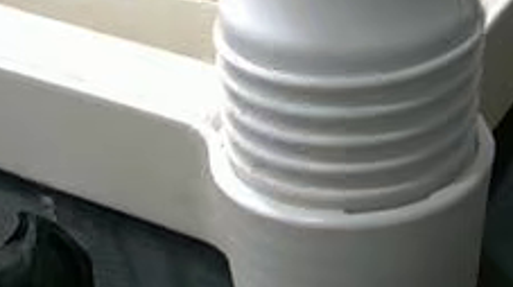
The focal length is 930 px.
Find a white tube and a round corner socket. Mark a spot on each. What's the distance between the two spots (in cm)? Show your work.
White tube: at (351, 35), depth ≈ 15.0 cm
Round corner socket: at (337, 283), depth ≈ 16.7 cm
Offset across the image ≈ 4.3 cm
Depth offset = 16.7 - 15.0 = 1.7 cm
Straight-line distance = √(offset across the image² + depth offset²) = √(4.3² + 1.7²) = 4.6 cm
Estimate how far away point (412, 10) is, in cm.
15.1
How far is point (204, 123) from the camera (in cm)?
19.8
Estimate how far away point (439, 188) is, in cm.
16.6
